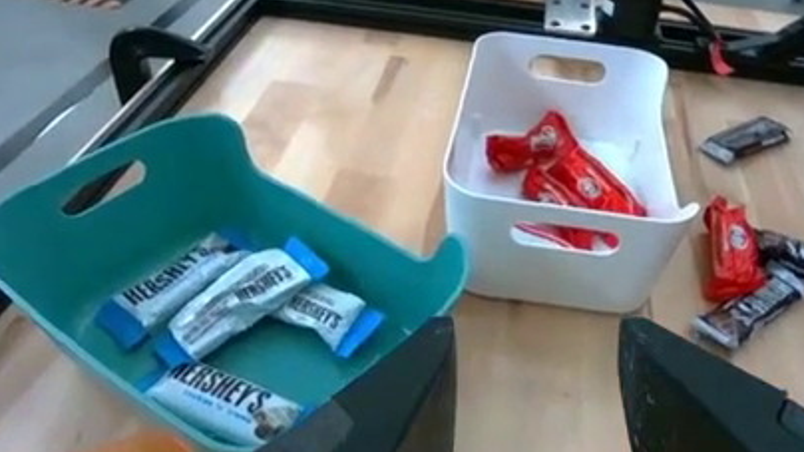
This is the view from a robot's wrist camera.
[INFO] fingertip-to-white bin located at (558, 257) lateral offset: 3.1 centimeters to the right
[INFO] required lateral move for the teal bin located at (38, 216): left
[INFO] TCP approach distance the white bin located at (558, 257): 22.8 centimeters
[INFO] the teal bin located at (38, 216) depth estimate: 31.0 centimeters
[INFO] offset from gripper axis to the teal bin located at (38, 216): 22.5 centimeters to the left; 4.4 centimeters down
